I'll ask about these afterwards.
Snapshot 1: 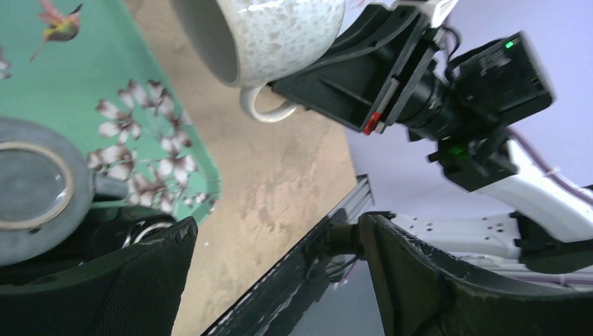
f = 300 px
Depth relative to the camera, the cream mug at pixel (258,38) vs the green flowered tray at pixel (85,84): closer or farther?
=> closer
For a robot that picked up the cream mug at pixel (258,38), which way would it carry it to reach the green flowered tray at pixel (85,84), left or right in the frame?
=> left
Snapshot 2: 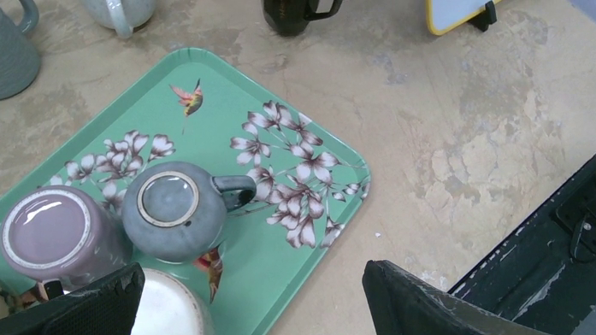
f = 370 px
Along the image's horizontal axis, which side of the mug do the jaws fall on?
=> right
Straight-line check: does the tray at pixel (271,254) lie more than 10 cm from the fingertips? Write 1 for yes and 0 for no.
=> 1
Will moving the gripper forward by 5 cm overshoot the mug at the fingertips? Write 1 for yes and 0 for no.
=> 0
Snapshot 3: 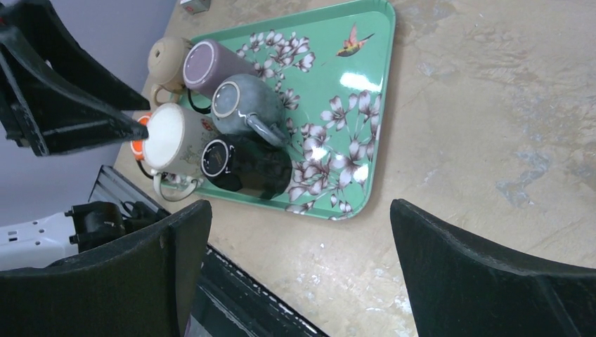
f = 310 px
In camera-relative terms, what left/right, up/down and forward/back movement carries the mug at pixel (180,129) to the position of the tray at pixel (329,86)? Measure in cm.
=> right 20.9 cm, up 6.5 cm and forward 1.6 cm
